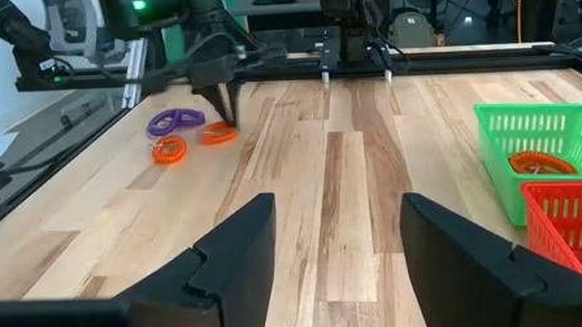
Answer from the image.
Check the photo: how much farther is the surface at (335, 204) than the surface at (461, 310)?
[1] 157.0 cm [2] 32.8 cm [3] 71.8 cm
[2]
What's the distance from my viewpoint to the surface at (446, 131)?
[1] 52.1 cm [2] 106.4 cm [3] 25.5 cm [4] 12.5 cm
[1]
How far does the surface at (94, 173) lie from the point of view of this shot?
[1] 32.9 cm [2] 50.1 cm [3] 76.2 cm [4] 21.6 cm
[2]
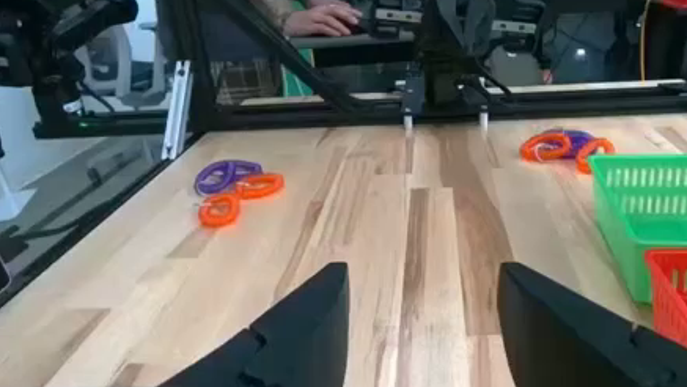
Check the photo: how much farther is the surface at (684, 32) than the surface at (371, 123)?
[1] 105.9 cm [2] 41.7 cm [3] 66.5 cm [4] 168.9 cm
[4]
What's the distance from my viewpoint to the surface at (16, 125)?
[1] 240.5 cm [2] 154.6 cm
[1]
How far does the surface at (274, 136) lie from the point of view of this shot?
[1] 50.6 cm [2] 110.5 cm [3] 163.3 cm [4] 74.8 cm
[4]
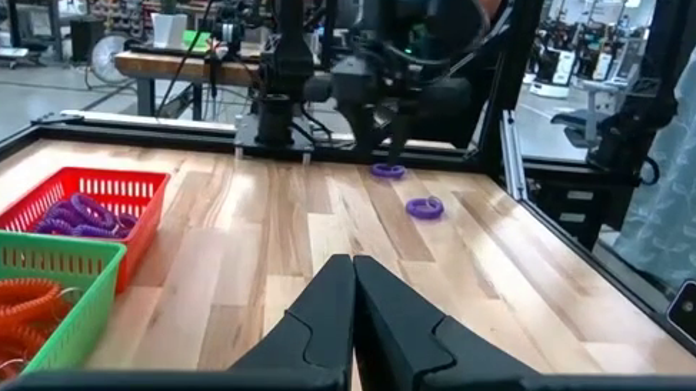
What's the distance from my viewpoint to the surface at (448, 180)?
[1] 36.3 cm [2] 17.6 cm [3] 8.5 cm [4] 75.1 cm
[4]
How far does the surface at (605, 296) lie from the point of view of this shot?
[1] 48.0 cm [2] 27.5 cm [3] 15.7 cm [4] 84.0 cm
[1]
